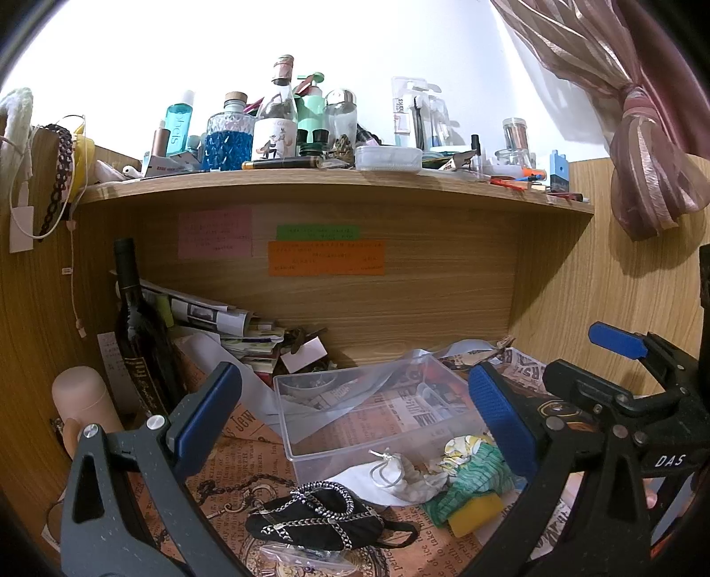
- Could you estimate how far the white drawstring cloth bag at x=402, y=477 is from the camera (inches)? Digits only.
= 8.2
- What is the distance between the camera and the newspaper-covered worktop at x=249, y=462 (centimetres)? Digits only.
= 27.9
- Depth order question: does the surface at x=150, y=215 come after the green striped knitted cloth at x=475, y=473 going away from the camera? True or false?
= True.
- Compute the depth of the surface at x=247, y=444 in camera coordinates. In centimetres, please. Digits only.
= 30.1
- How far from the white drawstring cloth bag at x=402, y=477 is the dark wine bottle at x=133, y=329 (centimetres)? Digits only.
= 32.1
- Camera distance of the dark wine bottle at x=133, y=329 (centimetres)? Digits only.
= 22.9
